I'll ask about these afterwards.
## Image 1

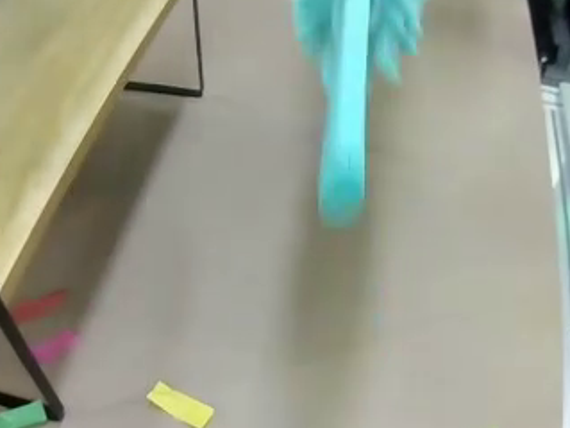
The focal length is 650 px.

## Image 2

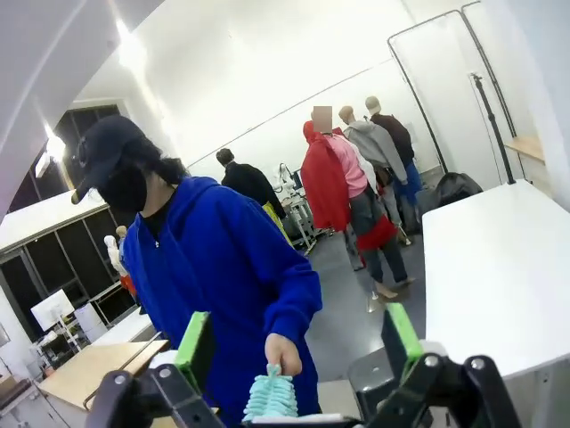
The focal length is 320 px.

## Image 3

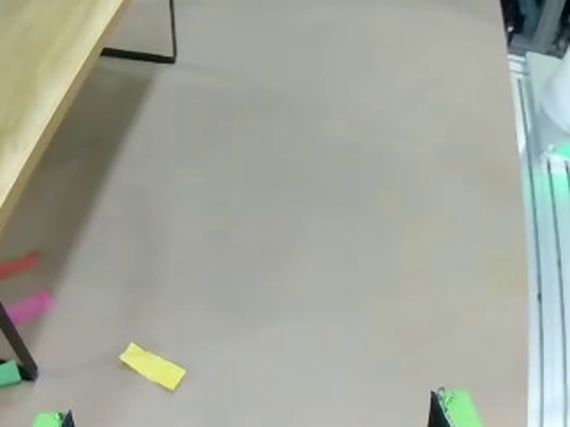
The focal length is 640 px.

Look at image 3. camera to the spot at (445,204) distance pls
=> Approximately 61.3cm.
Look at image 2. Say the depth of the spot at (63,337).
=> Approximately 437.0cm.
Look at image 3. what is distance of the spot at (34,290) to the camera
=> Approximately 51.8cm.
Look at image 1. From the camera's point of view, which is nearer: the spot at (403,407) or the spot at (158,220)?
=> The spot at (403,407).
